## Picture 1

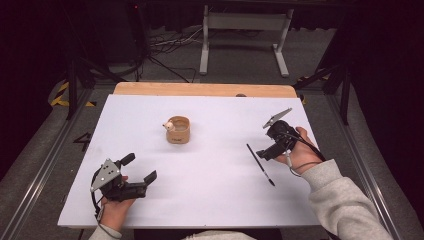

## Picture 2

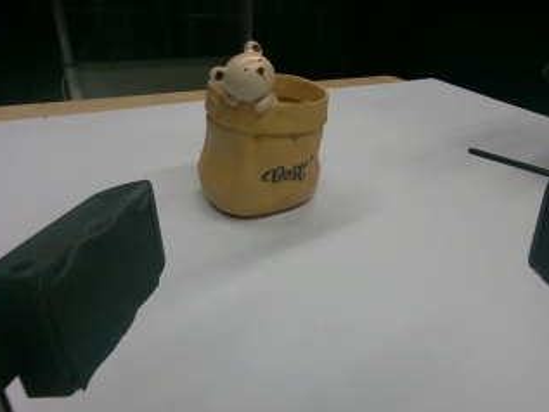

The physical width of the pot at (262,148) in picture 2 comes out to seventy-three millimetres.
